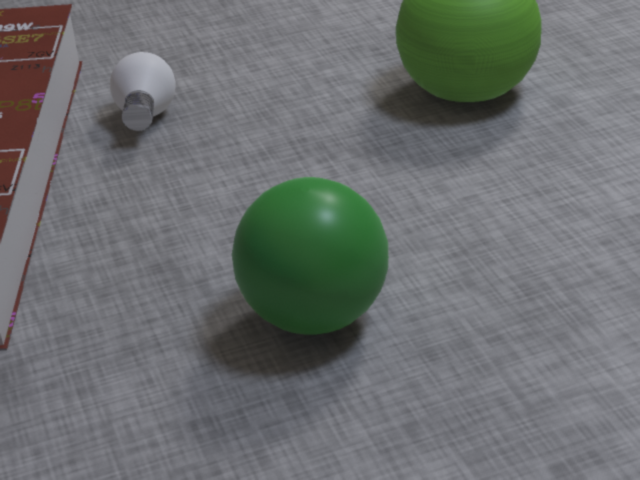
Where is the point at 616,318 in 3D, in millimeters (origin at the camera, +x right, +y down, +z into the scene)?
(108, 29, 473)

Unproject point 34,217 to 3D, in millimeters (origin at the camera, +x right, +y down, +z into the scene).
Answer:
(-120, -9, 545)

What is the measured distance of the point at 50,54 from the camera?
606 mm

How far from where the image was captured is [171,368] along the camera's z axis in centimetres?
46.5

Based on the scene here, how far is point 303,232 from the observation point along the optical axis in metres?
0.441

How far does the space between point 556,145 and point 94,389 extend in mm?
238

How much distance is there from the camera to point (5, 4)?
73.8cm

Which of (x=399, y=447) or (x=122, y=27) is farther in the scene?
(x=122, y=27)

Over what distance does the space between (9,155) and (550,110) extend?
246mm

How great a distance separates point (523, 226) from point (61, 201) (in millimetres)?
199

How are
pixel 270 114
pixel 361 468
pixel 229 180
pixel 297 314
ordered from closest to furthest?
pixel 361 468
pixel 297 314
pixel 229 180
pixel 270 114

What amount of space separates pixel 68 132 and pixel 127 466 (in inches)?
9.10

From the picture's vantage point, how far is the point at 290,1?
2.355 ft

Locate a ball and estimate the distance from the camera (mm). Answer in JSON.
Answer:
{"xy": [310, 255], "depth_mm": 440}

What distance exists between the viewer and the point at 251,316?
1.598 ft

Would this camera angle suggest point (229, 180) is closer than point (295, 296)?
No

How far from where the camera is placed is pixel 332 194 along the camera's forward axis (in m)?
0.451

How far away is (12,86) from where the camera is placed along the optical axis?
1.909 feet
